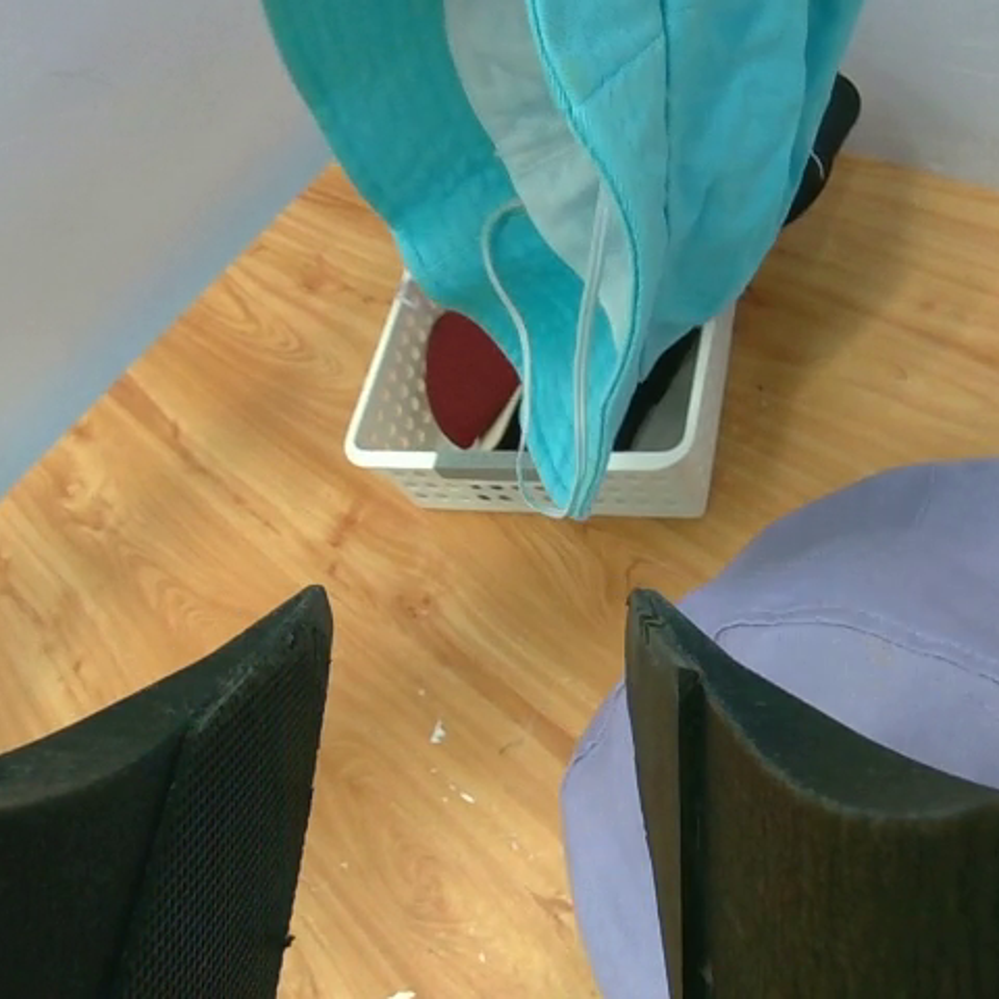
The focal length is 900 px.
Query: Taking rightward in the camera view as positive, is the sideways position of the lavender fabric bucket hat seen at (975, 627) minus that of the gripper positive or negative?
A: positive B: negative
Result: A
Query: If y grows downward from the top of the photo, does the dark red fabric hat seen at (471, 375) have a smaller y than the lavender fabric bucket hat seen at (975, 627)?
A: no B: yes
Result: B
Query: If objects are stored in an array ordered by image column, with index 0 at the left, which gets the last index: the lavender fabric bucket hat seen at (975, 627) or the dark red fabric hat seen at (471, 375)?
A: the lavender fabric bucket hat B: the dark red fabric hat
Result: A
Query: Considering only the lavender fabric bucket hat seen at (975, 627) and the dark red fabric hat seen at (471, 375), is the dark red fabric hat seen at (471, 375) in the background or the foreground?
A: the background B: the foreground
Result: A
Query: If the camera faces along -z, as in OpenGL, which would have the smaller z coordinate, the lavender fabric bucket hat seen at (975, 627) or the dark red fabric hat seen at (471, 375)?
A: the lavender fabric bucket hat B: the dark red fabric hat
Result: B
